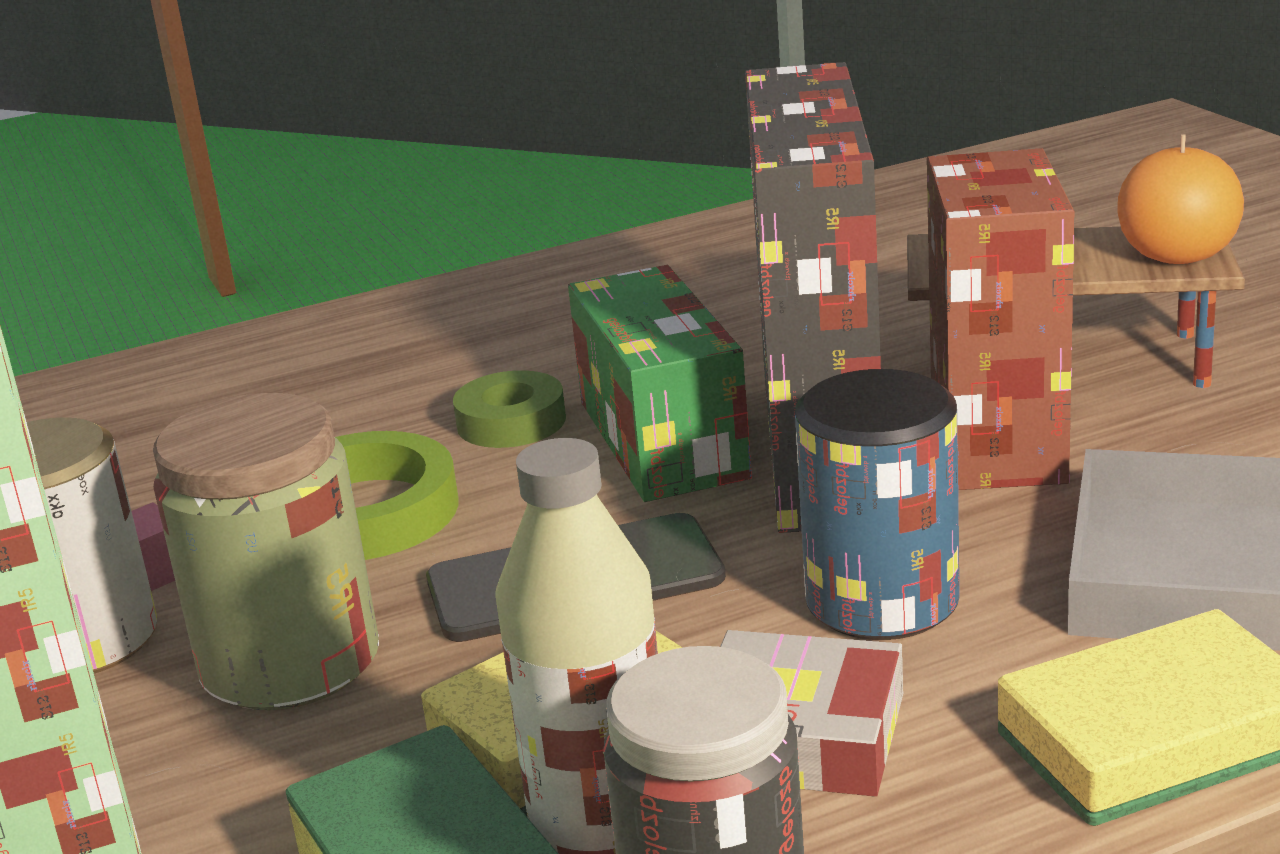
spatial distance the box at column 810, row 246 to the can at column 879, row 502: 5.4 in.
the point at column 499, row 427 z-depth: 42.0 in.
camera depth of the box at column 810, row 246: 34.8 in.
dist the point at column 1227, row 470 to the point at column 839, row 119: 10.5 in.
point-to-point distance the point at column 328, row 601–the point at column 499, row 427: 10.0 in.
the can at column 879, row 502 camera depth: 32.4 in.
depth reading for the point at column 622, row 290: 41.9 in.
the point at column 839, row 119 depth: 36.4 in.
